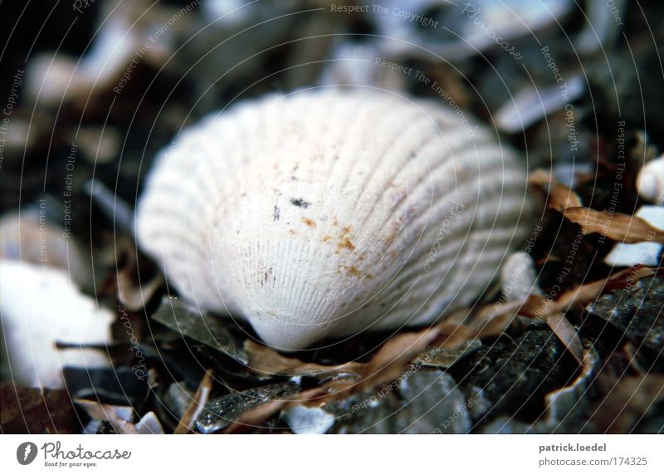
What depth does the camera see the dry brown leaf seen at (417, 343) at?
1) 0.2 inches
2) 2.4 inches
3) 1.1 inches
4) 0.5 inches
2) 2.4 inches

